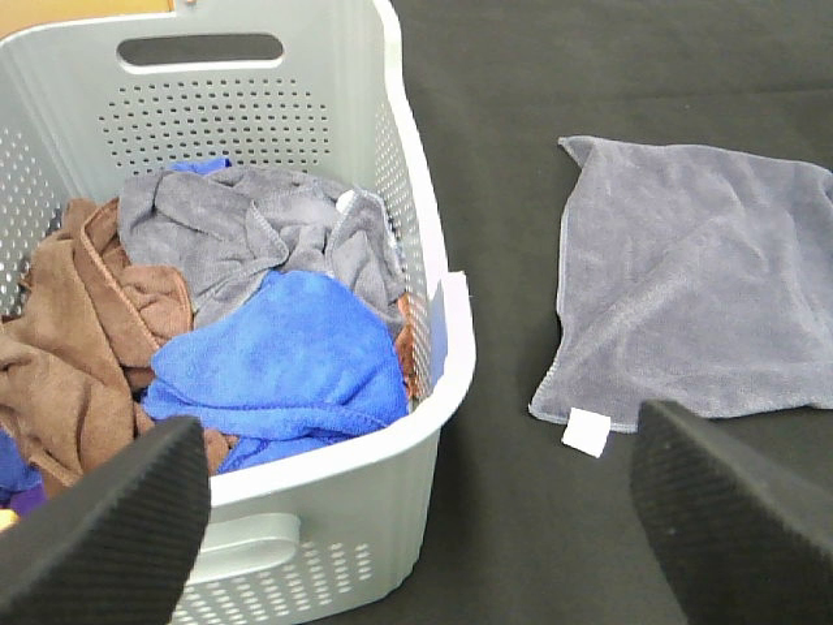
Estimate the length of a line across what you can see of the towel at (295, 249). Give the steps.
Physical size ≈ 18.3 cm
Edge pixels: (121, 241), (396, 254)
Size in the image = sqrt((396 - 121)^2 + (254 - 241)^2) = 275 px
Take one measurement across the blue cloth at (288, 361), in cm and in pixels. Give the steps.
Physical size ≈ 15.0 cm
Edge pixels: (142, 404), (387, 332)
Size in the image = sqrt((387 - 142)^2 + (404 - 332)^2) = 255 px
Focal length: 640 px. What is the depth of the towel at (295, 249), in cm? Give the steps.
Distance = focal length * physical size / size in the image = 640 * 18.3 / 275 = 42.6 cm
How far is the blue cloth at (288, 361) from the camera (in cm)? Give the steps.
Distance = focal length * physical size / size in the image = 640 * 15.0 / 255 = 37.6 cm
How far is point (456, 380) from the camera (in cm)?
21.9
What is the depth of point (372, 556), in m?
0.289
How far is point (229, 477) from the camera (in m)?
0.193
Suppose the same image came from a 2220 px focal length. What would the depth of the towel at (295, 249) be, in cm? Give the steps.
Distance = focal length * physical size / size in the image = 2220 * 18.3 / 275 = 147.7 cm
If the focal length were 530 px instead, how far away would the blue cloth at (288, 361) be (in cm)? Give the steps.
Distance = focal length * physical size / size in the image = 530 * 15.0 / 255 = 31.2 cm
